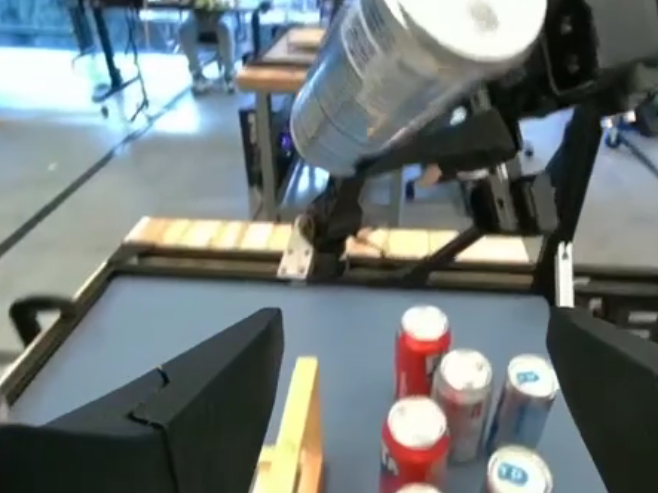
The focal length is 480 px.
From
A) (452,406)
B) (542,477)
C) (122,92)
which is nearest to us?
(542,477)

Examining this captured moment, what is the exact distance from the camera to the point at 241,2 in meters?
4.173

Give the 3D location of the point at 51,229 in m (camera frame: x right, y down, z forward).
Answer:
(-1.475, -0.092, 2.693)

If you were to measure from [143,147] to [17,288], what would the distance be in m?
1.768

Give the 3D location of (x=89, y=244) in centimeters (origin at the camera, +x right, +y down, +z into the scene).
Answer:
(-120.7, -1.2, 254.9)

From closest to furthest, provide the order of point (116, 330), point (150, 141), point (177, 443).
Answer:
point (177, 443)
point (116, 330)
point (150, 141)

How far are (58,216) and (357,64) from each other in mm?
3061

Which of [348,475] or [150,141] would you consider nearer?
[348,475]

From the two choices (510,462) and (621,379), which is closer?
(621,379)

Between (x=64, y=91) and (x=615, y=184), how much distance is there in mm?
4666

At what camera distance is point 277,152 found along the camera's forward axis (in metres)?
2.372

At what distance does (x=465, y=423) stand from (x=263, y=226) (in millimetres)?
622

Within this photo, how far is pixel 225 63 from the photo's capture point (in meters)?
4.424

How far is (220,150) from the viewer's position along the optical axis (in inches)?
144.39

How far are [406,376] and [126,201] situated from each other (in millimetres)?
2764

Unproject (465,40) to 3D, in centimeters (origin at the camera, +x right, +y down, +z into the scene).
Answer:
(4.1, -6.2, 14.0)

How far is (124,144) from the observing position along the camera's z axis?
3769mm

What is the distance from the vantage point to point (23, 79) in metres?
4.771

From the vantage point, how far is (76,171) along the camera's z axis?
3.347 metres

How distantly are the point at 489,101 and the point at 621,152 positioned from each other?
157.45 inches

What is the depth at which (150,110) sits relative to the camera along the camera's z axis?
4.346 m

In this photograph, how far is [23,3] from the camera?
4.500 m

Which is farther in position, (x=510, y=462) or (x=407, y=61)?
(x=510, y=462)
